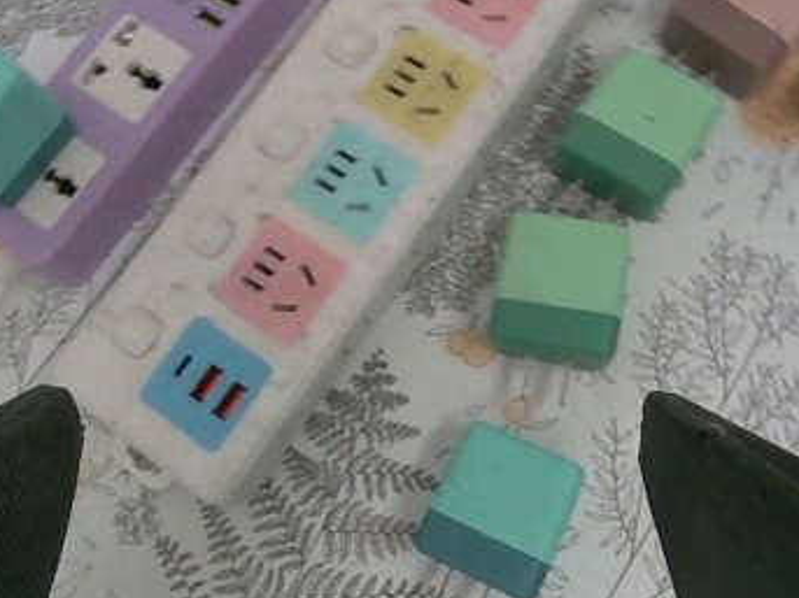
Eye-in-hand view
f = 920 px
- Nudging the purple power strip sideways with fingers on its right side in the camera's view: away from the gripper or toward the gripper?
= away from the gripper
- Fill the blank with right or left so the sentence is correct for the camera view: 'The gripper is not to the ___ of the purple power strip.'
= left
